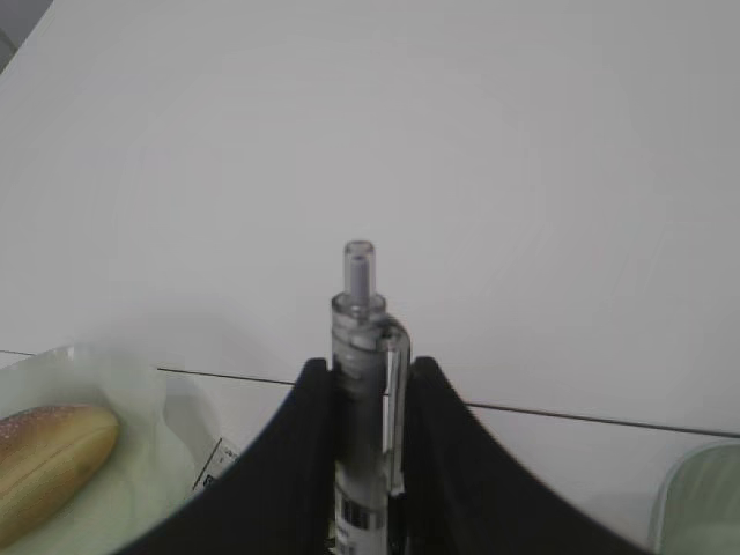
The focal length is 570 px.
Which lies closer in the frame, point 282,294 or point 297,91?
point 282,294

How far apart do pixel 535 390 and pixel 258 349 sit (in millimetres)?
203

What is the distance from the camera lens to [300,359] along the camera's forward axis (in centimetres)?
42.0

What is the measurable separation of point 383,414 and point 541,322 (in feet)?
0.977

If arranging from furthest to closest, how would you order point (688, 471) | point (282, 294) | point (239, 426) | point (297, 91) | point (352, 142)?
point (297, 91) → point (352, 142) → point (282, 294) → point (239, 426) → point (688, 471)

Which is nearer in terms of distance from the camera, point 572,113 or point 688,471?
point 688,471

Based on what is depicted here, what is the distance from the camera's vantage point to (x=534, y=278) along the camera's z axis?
0.413 m

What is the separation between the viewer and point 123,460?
0.401 meters

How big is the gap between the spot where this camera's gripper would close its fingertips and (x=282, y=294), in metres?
0.341

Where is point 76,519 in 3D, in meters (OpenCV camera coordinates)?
(-0.199, 0.178, 0.385)

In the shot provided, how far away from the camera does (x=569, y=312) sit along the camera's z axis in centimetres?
39.2

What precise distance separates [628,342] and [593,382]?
0.118ft

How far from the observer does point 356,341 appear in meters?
0.110

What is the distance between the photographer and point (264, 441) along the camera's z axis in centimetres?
8.5

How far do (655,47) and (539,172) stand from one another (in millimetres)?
170

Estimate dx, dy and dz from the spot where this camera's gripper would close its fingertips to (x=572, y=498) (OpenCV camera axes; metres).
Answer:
(0.117, 0.115, 0.208)

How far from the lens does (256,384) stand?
0.417m

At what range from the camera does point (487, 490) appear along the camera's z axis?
7.2 cm

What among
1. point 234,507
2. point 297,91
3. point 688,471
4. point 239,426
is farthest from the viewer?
point 297,91

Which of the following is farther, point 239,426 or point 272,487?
point 239,426

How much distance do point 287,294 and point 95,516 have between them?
19.9cm

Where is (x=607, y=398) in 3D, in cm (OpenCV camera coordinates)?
(14.6, 8.9, 35.5)

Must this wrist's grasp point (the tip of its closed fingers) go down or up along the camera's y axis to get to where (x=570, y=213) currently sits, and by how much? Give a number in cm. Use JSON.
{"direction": "up", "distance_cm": 5.8}

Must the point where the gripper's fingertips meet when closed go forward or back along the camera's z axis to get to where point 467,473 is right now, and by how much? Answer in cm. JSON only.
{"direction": "back", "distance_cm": 4.5}

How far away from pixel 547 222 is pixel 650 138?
0.369 ft

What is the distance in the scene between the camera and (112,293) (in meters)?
0.495

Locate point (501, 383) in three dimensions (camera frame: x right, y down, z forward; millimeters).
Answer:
(85, 84, 376)
